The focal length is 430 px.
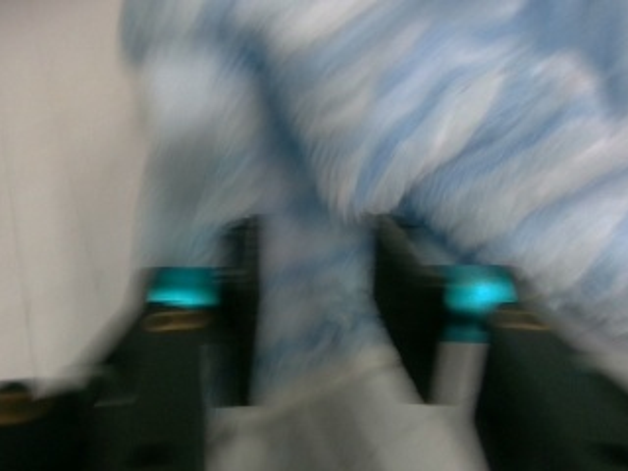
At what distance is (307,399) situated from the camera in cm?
10.6

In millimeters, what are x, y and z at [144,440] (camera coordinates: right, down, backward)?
(-19, 23, -46)

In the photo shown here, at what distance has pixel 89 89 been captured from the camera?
17.7 centimetres

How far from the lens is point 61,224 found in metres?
0.14

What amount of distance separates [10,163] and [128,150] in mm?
50

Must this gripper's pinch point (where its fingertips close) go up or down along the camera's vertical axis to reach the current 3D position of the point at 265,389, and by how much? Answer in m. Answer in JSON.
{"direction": "down", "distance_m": 0.032}

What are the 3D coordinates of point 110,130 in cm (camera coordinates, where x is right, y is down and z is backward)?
(-8.0, -4.2, -16.2)

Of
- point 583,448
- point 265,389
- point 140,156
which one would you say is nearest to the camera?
point 583,448

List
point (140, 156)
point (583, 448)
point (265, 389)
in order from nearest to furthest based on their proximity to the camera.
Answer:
point (583, 448) → point (265, 389) → point (140, 156)

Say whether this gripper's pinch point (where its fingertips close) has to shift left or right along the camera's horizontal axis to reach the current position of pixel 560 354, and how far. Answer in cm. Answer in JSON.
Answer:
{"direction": "right", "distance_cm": 3.6}

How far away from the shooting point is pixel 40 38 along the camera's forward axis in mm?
201

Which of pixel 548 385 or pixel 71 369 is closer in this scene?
pixel 548 385

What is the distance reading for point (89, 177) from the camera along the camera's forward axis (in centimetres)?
15.0

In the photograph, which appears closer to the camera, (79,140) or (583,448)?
(583,448)

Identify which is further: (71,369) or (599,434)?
(71,369)

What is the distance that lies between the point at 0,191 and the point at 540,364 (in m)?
0.18

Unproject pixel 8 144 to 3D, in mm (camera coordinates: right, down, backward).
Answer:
(-125, -38, -163)

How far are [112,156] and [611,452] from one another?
160 mm

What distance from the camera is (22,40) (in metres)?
0.20

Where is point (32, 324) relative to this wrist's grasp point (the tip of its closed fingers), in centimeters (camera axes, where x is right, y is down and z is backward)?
(-8.3, 2.1, -0.9)

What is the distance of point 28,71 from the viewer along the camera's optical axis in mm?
188

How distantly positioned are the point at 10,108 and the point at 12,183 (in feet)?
0.15

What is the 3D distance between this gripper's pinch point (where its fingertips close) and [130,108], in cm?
10.8

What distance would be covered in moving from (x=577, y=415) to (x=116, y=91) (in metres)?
0.19

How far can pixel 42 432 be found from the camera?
1.89 inches

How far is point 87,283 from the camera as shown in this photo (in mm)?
127
